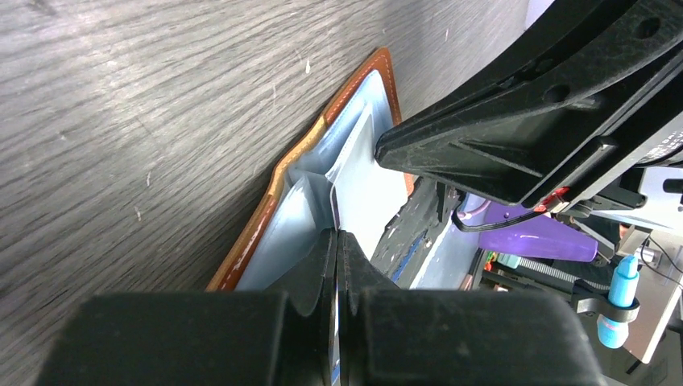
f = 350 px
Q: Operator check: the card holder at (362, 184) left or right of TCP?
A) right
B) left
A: A)
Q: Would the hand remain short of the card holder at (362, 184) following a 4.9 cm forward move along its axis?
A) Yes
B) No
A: B)
